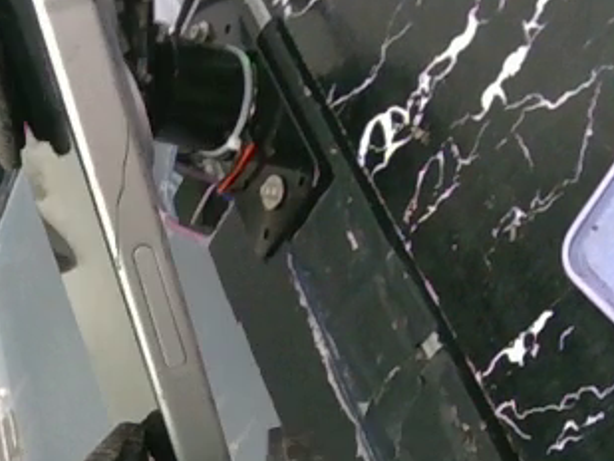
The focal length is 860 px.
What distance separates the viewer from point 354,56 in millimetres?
456

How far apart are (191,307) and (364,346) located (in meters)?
0.17

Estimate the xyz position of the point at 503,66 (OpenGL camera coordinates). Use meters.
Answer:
(0.081, 0.067, -0.374)

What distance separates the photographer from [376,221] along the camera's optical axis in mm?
432

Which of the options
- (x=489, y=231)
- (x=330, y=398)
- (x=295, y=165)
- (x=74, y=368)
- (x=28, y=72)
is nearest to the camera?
(x=28, y=72)

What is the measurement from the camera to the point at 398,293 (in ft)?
1.34

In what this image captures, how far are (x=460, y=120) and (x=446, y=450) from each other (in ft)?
0.47

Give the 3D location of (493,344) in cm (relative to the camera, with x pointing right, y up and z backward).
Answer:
(7.5, -4.7, -35.3)

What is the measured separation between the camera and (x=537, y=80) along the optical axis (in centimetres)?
35.7

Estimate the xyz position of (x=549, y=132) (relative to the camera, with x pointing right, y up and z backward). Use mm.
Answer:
(93, 37, -348)

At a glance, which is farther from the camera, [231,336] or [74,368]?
[74,368]

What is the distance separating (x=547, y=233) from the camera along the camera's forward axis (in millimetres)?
341

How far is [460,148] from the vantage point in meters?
0.39

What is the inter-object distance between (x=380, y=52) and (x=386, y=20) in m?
0.01

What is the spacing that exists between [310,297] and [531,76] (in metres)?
0.16

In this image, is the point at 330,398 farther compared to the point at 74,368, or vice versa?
the point at 74,368

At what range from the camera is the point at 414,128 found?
411 mm

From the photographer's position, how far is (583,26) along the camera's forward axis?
343 mm

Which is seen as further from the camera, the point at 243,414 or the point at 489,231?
the point at 243,414

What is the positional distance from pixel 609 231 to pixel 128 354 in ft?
0.79

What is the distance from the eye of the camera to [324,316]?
0.45 m

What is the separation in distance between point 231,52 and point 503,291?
23.8cm

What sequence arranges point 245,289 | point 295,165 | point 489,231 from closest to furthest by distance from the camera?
point 489,231 → point 295,165 → point 245,289
